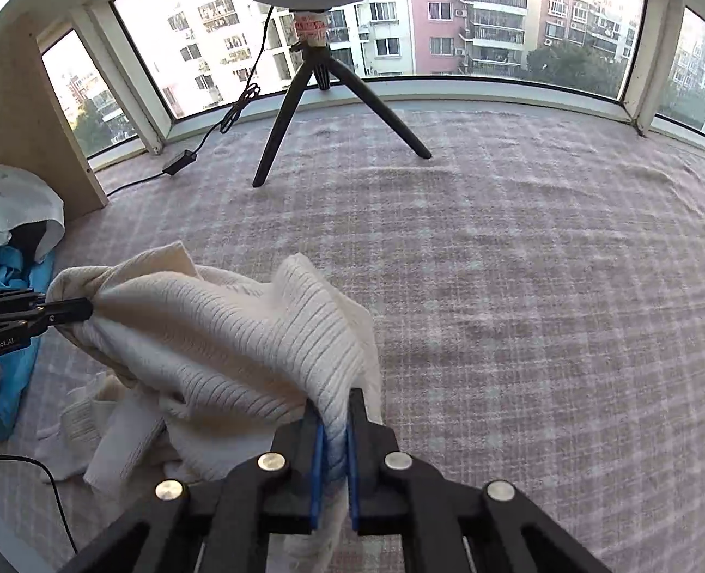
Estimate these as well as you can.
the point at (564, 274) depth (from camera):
25.7 cm
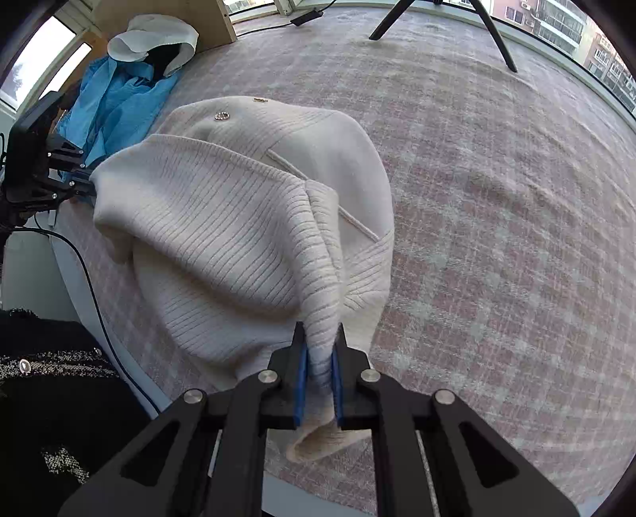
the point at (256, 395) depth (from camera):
6.7 cm
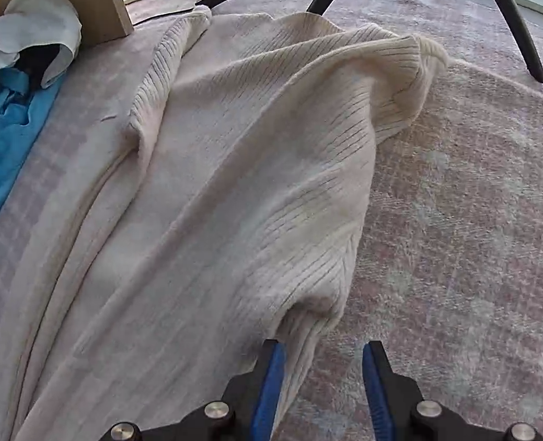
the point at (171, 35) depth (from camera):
25.2 cm
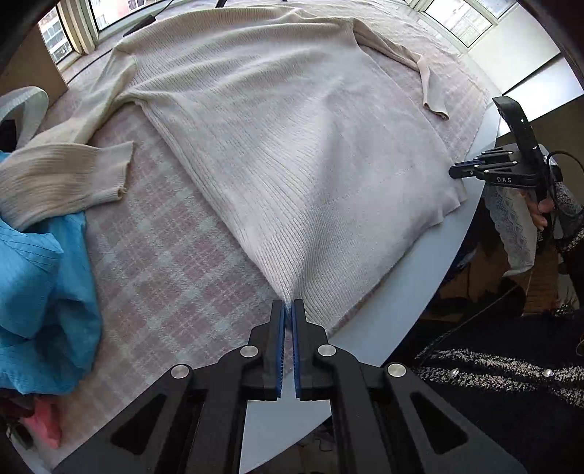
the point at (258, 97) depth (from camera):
20.6 cm
